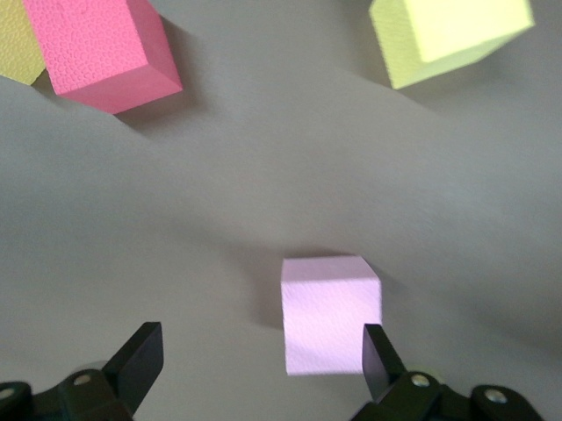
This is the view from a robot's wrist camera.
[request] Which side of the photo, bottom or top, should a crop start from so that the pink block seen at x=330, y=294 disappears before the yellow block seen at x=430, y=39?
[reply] bottom
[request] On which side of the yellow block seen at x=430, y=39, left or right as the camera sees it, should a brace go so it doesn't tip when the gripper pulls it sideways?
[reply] left
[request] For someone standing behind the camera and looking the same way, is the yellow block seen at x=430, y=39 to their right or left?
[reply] right
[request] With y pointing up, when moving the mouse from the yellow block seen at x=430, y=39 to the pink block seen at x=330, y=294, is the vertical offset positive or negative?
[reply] negative
